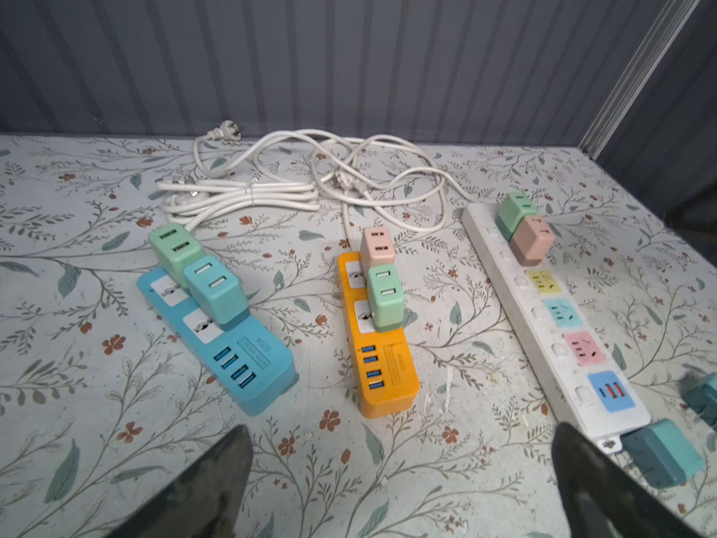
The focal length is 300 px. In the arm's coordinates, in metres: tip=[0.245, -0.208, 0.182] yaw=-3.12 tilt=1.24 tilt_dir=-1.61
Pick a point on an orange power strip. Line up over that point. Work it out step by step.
Orange power strip: pixel (380, 339)
Spot straight below the gripper: (356, 522)
Error right in the picture: about 0.009 m
Error up in the picture: about 0.121 m
Picture right, in the arm's axes = (cos(yaw), sin(yaw)) = (cos(-3.12), sin(-3.12)) = (-1.000, -0.022)
Picture up, in the arm's axes = (-sin(yaw), cos(yaw)) = (0.022, -1.000)
Move = error right * picture right + error up * picture up = 0.009 * (-1.000, -0.022) + 0.121 * (0.022, -1.000) = (-0.006, -0.121) m
Goal = tip + move = (0.245, -0.208) + (-0.006, -0.121) = (0.239, -0.329) m
Length of the move = sqrt((-0.006)^2 + (-0.121)^2) = 0.121 m
Lined up already (within 0.02 m)? 0.121 >= 0.02, so no
